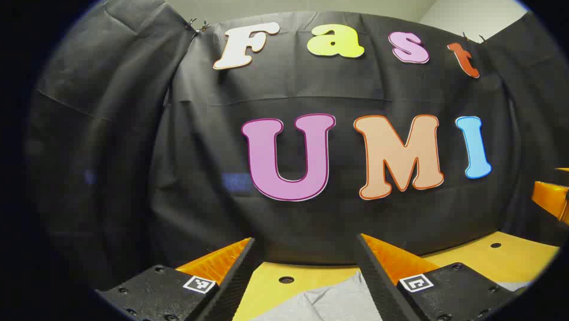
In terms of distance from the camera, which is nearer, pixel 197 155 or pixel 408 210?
pixel 408 210

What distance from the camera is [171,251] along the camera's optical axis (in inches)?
23.14

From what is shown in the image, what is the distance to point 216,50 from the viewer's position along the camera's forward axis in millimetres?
753

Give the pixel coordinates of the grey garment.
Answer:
(313, 320)

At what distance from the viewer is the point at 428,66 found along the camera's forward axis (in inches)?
21.88

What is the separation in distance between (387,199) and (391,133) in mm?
252

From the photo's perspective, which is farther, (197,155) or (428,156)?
(197,155)

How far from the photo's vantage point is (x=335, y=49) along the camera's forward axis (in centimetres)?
65.9

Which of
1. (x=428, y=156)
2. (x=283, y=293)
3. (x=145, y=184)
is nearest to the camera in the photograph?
(x=283, y=293)

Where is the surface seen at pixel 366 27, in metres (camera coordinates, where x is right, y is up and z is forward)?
(0.380, 0.743, 0.653)

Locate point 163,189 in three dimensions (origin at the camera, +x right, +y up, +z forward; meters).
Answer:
(-0.480, -0.130, 0.633)

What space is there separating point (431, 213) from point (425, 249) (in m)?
0.163

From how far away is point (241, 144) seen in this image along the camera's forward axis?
2.139ft

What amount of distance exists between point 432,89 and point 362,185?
0.538 metres

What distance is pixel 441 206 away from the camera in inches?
19.02

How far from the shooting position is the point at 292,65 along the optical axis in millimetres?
672

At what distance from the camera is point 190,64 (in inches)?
28.48

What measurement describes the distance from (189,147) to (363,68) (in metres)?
0.765
